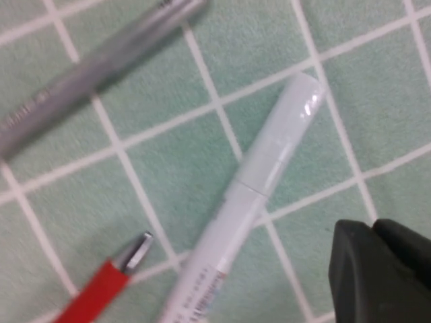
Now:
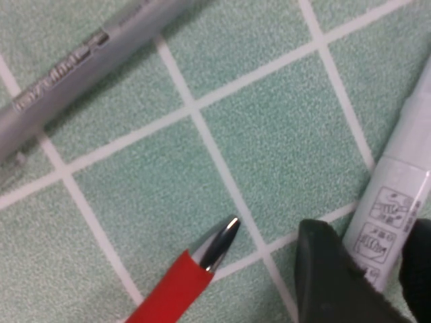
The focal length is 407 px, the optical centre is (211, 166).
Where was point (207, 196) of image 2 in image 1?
[129, 216]
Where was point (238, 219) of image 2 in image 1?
[152, 235]
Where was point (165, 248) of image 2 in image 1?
[95, 255]
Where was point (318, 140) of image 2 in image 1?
[217, 177]
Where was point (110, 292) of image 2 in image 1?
[52, 286]
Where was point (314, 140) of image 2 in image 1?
[214, 176]
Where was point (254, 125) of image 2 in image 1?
[166, 163]
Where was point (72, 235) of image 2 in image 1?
[22, 240]
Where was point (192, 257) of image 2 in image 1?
[114, 264]
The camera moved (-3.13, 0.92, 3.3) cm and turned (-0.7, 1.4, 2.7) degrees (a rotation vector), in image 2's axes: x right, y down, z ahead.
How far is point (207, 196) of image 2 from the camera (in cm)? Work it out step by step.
Same point in image 1: (129, 216)
Lens distortion: small
Without the rotation = (129, 216) rotated by (0.7, -1.4, -2.7) degrees = (121, 215)
Parallax in x = 121 - 207 = -86 px
Pixels from centre = 121 - 211 = -90 px
Depth = (focal length * move right - pixels from centre * move ahead) / parallax = (407 * (-3.13) - (-90) * 3.3) / (-86) = (-1273.91 - (-297)) / (-86) = -976.91 / (-86) = 11.4 cm
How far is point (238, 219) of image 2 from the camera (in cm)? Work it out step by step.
Same point in image 1: (152, 235)
Lens distortion: small
Without the rotation = (152, 235) rotated by (0.7, -1.4, -2.7) degrees = (145, 233)
Parallax in x = 145 - 238 = -93 px
Pixels from centre = 145 - 211 = -66 px
Depth = (focal length * move right - pixels from centre * move ahead) / parallax = (407 * (-3.13) - (-66) * 3.3) / (-93) = (-1273.91 - (-217.8)) / (-93) = -1056.11 / (-93) = 11.4 cm
